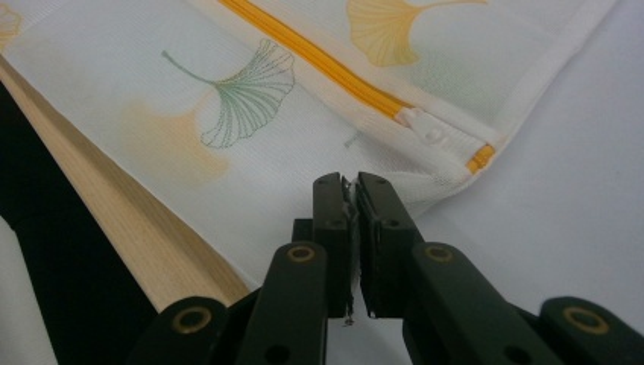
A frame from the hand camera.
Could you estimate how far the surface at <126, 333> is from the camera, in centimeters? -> 11.6 cm, roughly.
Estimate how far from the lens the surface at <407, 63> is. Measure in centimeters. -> Roughly 14.3 cm from the viewpoint.
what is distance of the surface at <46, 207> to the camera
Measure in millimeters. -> 146 mm from the camera.
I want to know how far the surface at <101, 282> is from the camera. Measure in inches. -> The depth is 5.3 in.
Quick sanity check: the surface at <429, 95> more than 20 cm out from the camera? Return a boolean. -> false
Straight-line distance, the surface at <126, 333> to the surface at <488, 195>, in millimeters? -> Somewhere around 143 mm.
